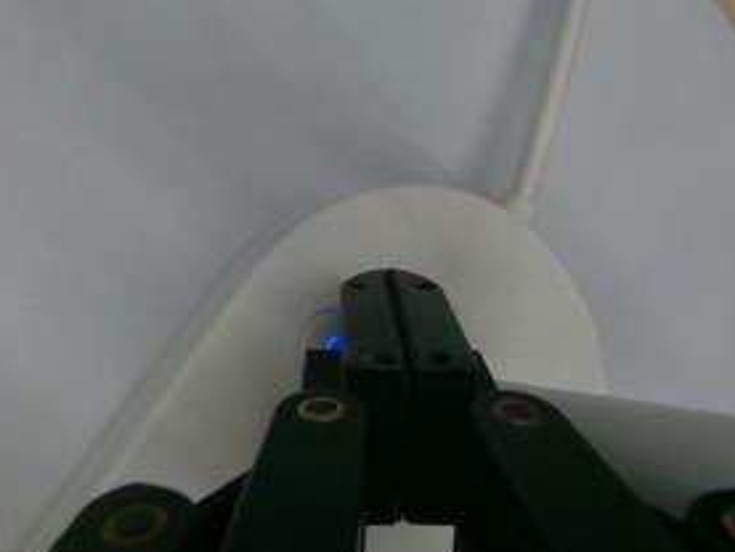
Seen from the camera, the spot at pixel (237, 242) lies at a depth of 134 millimetres.
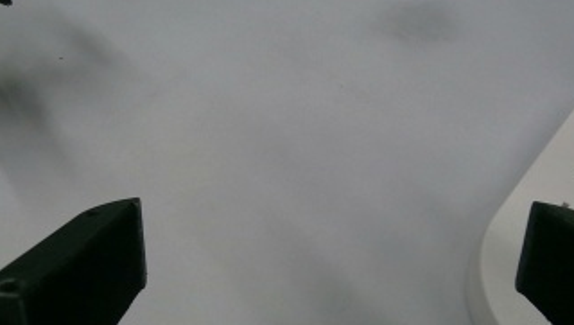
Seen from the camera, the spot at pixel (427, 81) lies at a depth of 264 millimetres.
